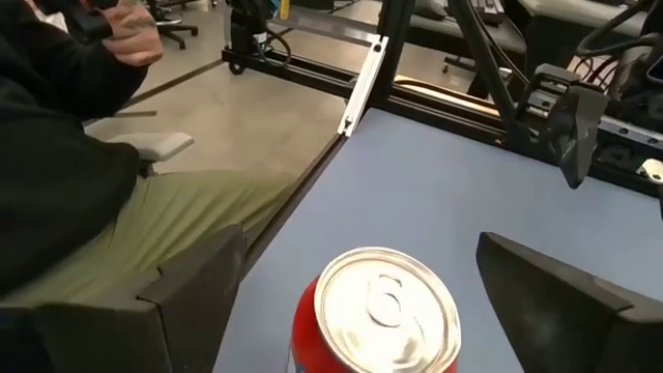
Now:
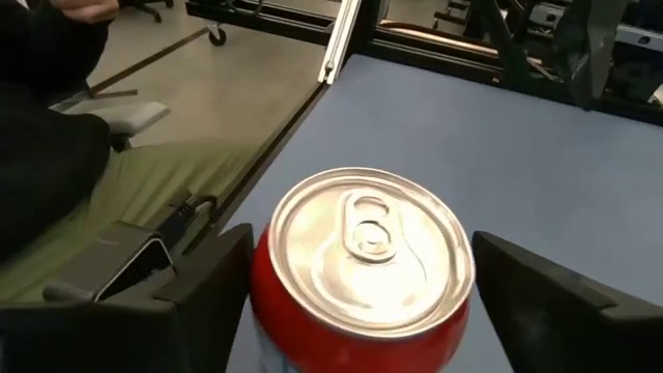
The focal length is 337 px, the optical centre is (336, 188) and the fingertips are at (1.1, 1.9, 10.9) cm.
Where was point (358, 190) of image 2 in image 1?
[382, 265]
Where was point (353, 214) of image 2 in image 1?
[376, 285]
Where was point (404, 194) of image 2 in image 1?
[416, 273]
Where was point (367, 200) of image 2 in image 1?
[387, 275]
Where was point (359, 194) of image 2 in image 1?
[382, 269]
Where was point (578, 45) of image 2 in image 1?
[568, 129]
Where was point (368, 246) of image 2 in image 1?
[384, 313]
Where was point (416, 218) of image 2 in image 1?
[423, 292]
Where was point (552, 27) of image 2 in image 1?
[547, 110]
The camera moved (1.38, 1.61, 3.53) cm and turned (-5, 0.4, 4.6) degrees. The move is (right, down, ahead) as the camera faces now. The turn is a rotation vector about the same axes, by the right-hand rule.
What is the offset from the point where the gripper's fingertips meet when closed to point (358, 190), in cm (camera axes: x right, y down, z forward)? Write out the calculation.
Match in image 1: (382, 265)
Lens distortion: small
Without the rotation = (382, 265) rotated by (5, -0.4, -4.6) degrees = (384, 231)
Shift in y = 231 - 190 = 41 px
Pixels from centre = 231 - 188 = 43 px
Depth = (focal length * move down - pixels from centre * move ahead) / shift = (337 * 1.61 - 43 * 3.53) / 41 = (542.57 - 151.79) / 41 = 390.78 / 41 = 9.5 cm
Right of the camera = (x - centre x) * depth / focal length = (358 - 336) * 9.5 / 337 = 0.6 cm
Down from the camera = (y - centre y) * depth / focal length = (190 - 188) * 9.5 / 337 = 0.1 cm
From the fingertips = (right, down, depth) - fingertips = (0.6, 0.1, 9.5) - (1.1, 1.9, 10.9) = (-0.5, -1.8, -1.4) cm
Between the fingers? no
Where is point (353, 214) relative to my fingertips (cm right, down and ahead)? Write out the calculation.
Match in image 1: (376, 285)
Lens distortion: small
Without the rotation = (376, 285) rotated by (5, -0.4, -4.6) degrees = (379, 250)
Shift in y = 250 - 214 = 36 px
Pixels from centre = 250 - 188 = 62 px
Depth = (focal length * move down - pixels from centre * move ahead) / shift = (337 * 1.61 - 62 * 3.53) / 36 = (542.57 - 218.86) / 36 = 323.71 / 36 = 9.0 cm
Right of the camera = (x - centre x) * depth / focal length = (353 - 336) * 9.0 / 337 = 0.5 cm
Down from the camera = (y - centre y) * depth / focal length = (214 - 188) * 9.0 / 337 = 0.7 cm
From the fingertips = (right, down, depth) - fingertips = (0.5, 0.7, 9.0) - (1.1, 1.9, 10.9) = (-0.6, -1.2, -1.9) cm
Between the fingers? maybe
